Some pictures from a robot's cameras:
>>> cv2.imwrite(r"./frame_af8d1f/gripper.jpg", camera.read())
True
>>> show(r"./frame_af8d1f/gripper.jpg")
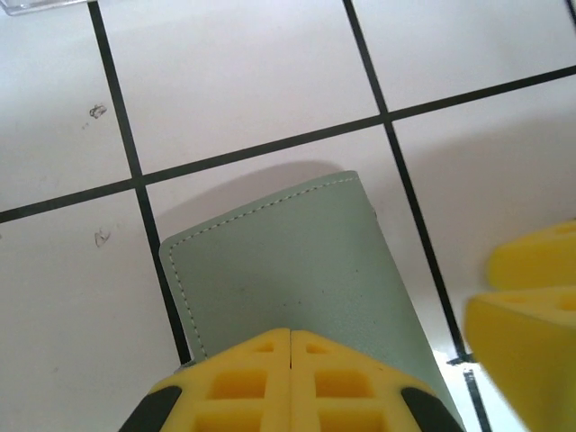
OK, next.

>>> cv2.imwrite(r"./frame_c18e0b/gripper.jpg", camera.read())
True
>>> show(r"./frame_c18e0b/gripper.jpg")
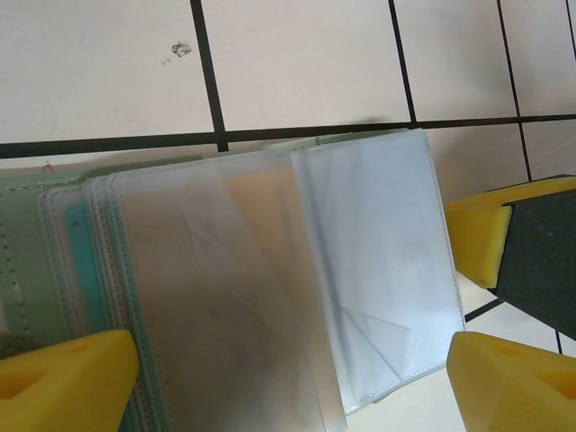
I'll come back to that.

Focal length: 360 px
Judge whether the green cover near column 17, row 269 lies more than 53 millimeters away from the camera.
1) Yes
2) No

1

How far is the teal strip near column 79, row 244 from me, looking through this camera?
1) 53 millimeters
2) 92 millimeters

2

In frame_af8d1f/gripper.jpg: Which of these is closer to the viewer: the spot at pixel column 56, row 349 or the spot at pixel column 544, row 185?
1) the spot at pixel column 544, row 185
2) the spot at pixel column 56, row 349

2

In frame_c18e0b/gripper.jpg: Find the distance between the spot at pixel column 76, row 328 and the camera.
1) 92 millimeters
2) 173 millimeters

1

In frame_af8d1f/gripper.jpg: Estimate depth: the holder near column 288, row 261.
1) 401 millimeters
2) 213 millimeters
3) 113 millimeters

3

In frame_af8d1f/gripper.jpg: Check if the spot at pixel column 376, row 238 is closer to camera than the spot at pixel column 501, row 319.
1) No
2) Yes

1

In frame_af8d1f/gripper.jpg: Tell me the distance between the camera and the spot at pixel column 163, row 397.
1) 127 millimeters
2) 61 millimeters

2

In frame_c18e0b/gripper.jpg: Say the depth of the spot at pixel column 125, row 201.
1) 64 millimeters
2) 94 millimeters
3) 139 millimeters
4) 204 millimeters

2

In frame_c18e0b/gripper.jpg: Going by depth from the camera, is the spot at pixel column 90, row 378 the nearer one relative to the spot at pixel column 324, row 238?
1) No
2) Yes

2

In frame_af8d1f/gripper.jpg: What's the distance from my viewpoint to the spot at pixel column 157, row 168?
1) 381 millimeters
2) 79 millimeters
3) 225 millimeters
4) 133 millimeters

4

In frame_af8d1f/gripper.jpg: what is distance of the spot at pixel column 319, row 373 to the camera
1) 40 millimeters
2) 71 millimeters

2

